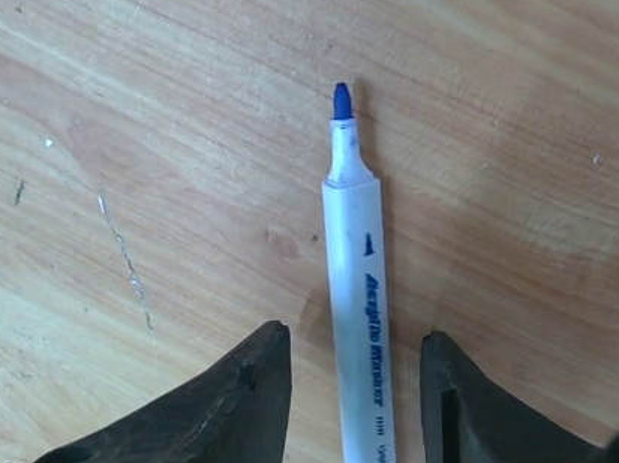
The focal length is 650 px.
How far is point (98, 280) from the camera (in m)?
0.167
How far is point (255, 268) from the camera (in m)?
0.156
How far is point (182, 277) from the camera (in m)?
0.161
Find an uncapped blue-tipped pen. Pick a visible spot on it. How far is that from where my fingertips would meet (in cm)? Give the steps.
Where the fingertips would meet: pixel (353, 339), depth ≈ 14.9 cm
Uncapped blue-tipped pen: pixel (363, 355), depth ≈ 14.8 cm
Forward = object depth − fingertip depth = 14.8 − 14.9 = -0.1 cm
Right of the fingertips ≈ 0.2 cm
Down from the fingertips ≈ 0.4 cm
Total distance = √(forward² + right² + down²) = √((-0.1)² + 0.2² + 0.4²) = 0.5 cm
